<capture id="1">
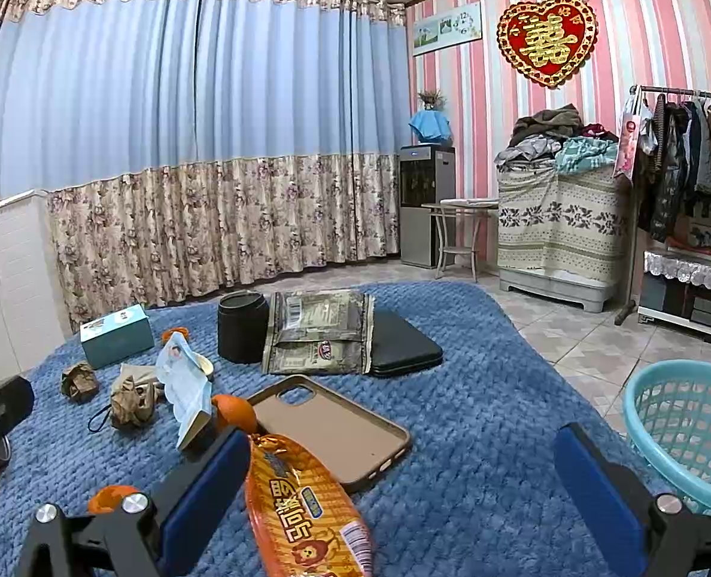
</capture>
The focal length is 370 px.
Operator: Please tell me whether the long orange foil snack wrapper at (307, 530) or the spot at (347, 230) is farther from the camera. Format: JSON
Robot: {"estimate": "spot at (347, 230)"}
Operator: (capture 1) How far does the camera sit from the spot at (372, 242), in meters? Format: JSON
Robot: {"estimate_m": 3.21}
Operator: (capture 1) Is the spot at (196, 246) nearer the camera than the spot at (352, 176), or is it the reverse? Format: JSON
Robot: {"estimate": "spot at (196, 246)"}
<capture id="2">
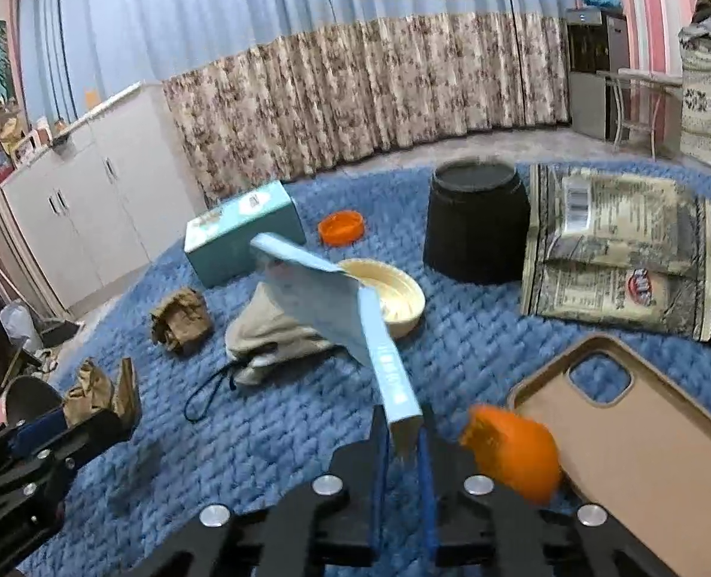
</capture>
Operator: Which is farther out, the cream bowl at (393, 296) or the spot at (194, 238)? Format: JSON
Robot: {"estimate": "spot at (194, 238)"}
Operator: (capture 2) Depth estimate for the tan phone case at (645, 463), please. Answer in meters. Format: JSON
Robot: {"estimate_m": 0.10}
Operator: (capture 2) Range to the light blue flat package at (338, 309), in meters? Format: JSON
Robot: {"estimate_m": 0.15}
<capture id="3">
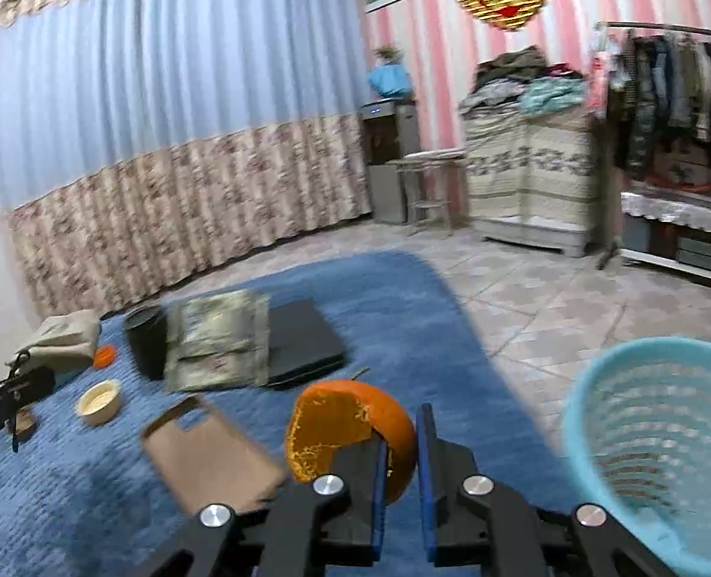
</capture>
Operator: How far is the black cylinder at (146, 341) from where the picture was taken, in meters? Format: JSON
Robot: {"estimate_m": 0.34}
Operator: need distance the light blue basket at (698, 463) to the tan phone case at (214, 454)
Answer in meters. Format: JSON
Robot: {"estimate_m": 0.47}
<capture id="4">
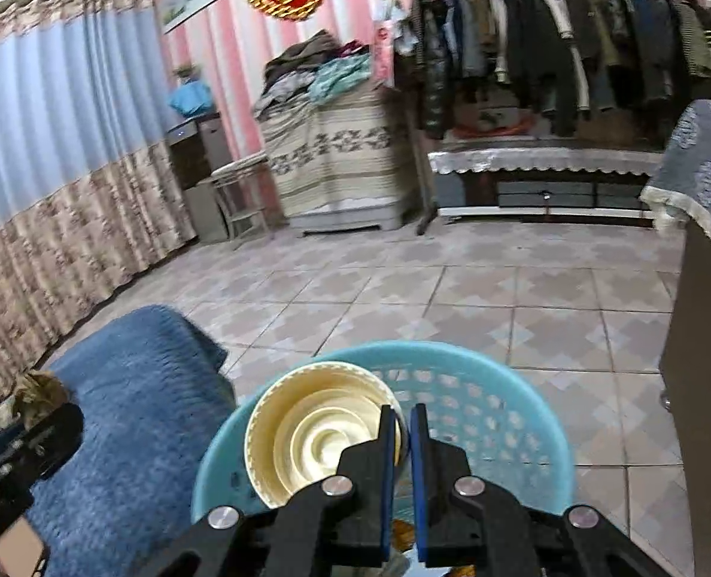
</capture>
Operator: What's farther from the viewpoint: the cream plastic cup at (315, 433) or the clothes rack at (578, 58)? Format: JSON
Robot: {"estimate": "clothes rack"}
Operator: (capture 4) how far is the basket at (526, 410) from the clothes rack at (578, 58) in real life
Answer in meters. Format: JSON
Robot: {"estimate_m": 1.62}
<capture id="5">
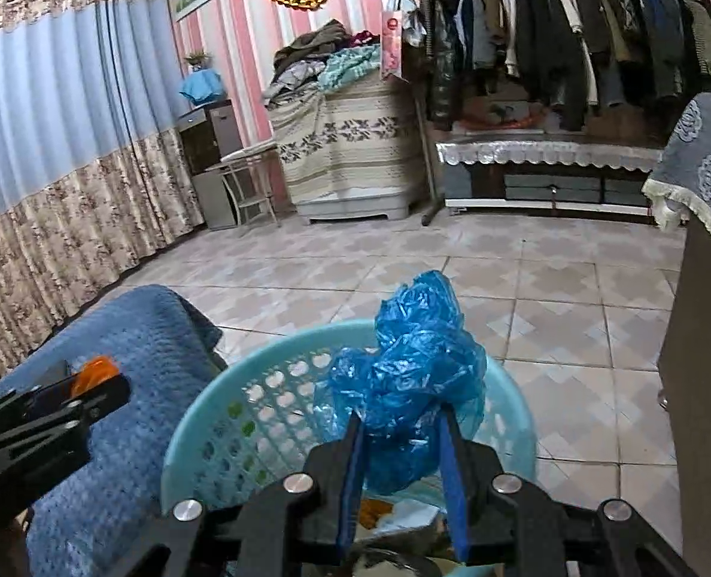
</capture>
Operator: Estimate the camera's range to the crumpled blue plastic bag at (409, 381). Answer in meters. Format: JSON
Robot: {"estimate_m": 0.11}
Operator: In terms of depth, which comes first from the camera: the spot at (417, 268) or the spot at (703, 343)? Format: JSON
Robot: {"estimate": "spot at (703, 343)"}
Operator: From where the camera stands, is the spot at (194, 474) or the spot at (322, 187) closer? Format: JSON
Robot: {"estimate": "spot at (194, 474)"}
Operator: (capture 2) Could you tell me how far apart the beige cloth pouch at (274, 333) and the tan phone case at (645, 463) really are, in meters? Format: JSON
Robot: {"estimate_m": 0.20}
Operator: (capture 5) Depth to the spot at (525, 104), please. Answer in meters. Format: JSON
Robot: {"estimate_m": 1.74}
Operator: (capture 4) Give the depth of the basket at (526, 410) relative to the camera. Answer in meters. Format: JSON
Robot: {"estimate_m": 0.22}
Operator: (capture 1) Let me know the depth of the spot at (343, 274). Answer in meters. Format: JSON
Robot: {"estimate_m": 2.96}
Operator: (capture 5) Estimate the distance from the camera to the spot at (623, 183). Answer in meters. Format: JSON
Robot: {"estimate_m": 1.42}
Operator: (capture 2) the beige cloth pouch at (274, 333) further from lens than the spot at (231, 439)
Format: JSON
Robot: {"estimate": true}
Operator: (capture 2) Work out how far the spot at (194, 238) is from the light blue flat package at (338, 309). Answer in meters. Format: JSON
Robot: {"estimate_m": 0.21}
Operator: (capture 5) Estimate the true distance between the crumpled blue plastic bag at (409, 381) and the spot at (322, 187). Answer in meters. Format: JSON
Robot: {"estimate_m": 2.09}
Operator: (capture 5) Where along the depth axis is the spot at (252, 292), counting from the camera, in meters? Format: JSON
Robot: {"estimate_m": 1.65}
